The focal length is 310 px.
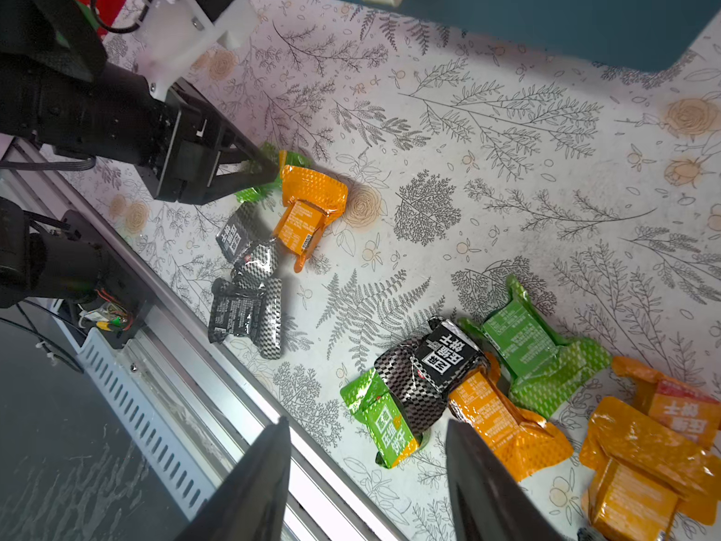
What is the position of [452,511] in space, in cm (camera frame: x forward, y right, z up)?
(9.1, 2.7, -6.6)

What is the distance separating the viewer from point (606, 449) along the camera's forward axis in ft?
0.641

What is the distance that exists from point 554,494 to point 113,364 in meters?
0.436

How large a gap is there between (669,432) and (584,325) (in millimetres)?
69

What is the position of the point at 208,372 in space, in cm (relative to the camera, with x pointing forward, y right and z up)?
(31.7, -15.4, -9.5)

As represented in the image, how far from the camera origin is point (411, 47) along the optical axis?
30.1 cm

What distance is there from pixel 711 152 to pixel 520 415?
8.51 inches

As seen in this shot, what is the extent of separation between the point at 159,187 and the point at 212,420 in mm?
213

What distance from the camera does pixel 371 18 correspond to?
1.058ft

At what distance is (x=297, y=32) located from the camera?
0.351 m

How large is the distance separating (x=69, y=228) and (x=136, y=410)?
0.237 m

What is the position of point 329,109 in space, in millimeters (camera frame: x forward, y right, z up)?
(321, -32, 155)

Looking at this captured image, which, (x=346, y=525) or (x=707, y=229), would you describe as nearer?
(x=707, y=229)

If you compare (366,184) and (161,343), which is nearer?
(366,184)

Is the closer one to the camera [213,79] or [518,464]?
[518,464]

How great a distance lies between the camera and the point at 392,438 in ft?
0.764

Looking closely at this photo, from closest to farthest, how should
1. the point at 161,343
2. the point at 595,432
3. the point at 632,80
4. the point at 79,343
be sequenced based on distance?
the point at 595,432 < the point at 632,80 < the point at 161,343 < the point at 79,343

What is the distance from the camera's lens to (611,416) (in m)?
0.193

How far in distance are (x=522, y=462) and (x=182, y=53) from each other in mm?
335

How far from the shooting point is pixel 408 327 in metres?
0.262

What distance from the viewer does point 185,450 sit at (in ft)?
1.008

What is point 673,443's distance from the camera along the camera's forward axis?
17.9 cm

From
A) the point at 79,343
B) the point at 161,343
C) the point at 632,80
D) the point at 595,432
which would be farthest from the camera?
the point at 79,343
